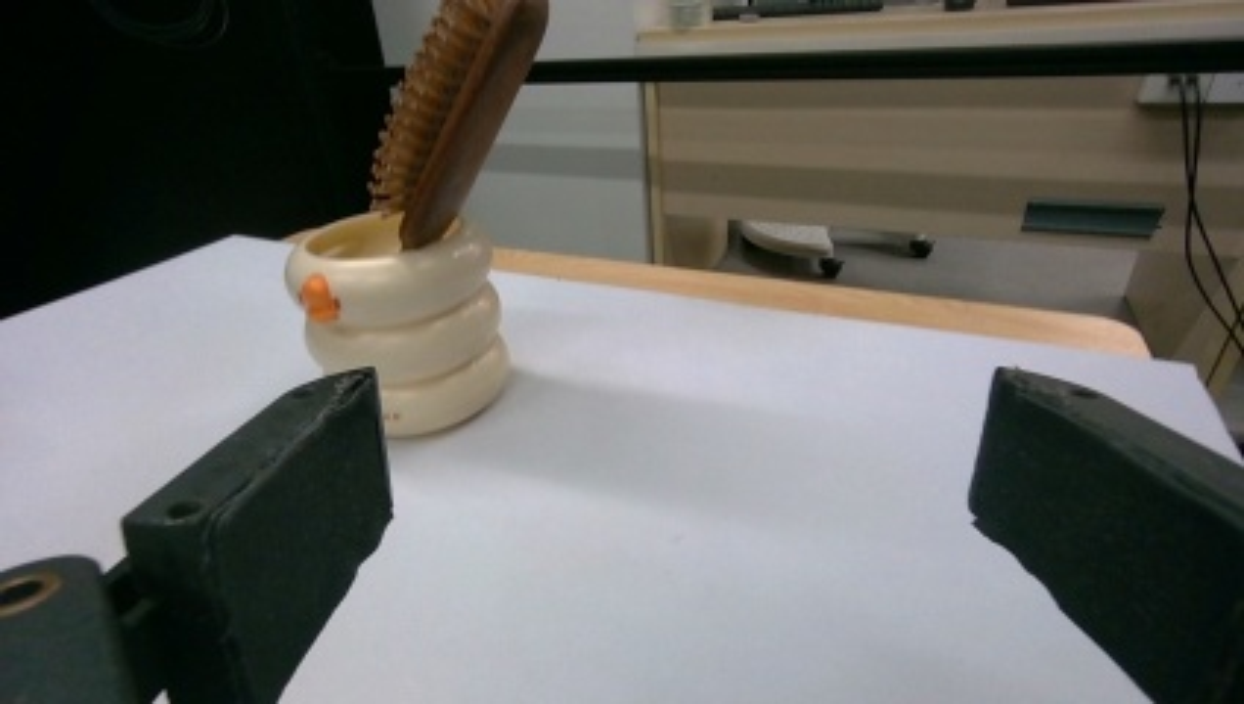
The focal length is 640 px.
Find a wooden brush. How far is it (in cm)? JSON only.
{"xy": [467, 68], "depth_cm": 25.8}
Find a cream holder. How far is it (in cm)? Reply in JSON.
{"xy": [400, 303], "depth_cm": 29.7}
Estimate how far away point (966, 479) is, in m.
0.280
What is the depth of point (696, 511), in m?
0.276
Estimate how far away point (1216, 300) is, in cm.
116.9
